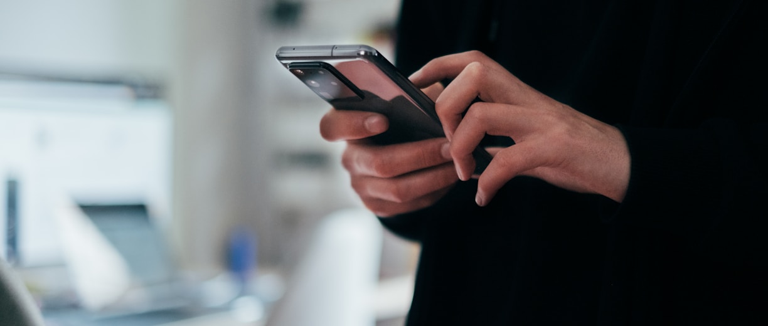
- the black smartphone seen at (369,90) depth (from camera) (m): 0.516
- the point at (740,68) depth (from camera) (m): 0.499
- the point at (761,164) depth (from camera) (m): 0.452
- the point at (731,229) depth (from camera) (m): 0.456
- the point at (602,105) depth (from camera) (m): 0.564
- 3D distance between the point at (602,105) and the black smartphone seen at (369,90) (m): 0.172
